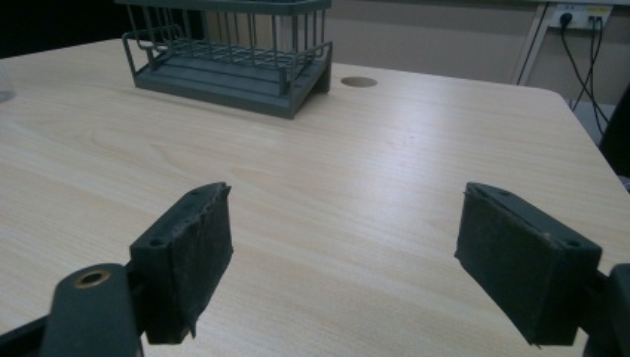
**Question:** What's the camera's distance to the surface at <401, 304>? Round it. Tell me briefly.
**Answer:** 0.16 m, roughly.

**Question:** Say which is nearer to the lens: the surface at <419, 110> or the surface at <541, 73>. Tell me briefly.
**Answer:** The surface at <419, 110> is closest.

**Question:** Checking: how far is the surface at <355, 112> from the surface at <48, 265>? Round it. Tell me briefly.
**Answer:** approx 0.29 m

**Question:** What is the distance between the surface at <330, 204> and the surface at <419, 110>, measured point to point? Round it. Tell me briefly.
**Answer:** Around 0.20 m, point to point.

**Question:** What depth would a depth sensor at the camera report for the surface at <355, 112>? Round it. Tell me briefly.
**Answer:** 0.36 m from the camera.

**Question:** Quick one: depth of the surface at <330, 204>? Round it. Tell me briefly.
**Answer:** 0.22 m.

